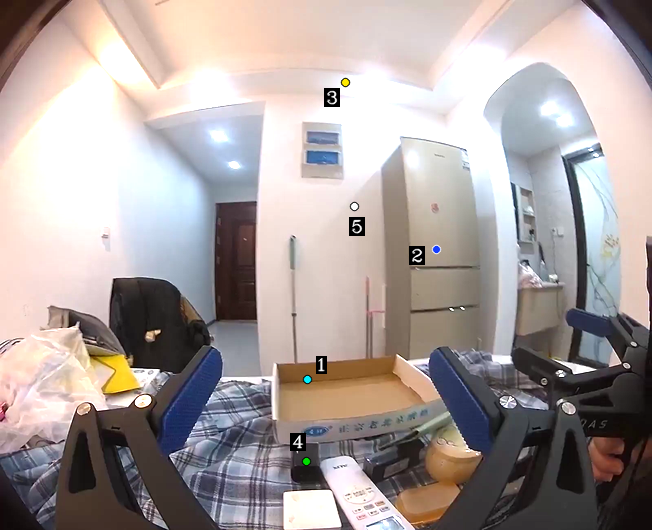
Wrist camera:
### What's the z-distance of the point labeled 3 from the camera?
1.61 m

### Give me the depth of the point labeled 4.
0.20 m

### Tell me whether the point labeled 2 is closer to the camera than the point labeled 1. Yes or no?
no

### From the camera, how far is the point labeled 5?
1.83 m

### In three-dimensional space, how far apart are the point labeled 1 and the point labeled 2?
1.22 m

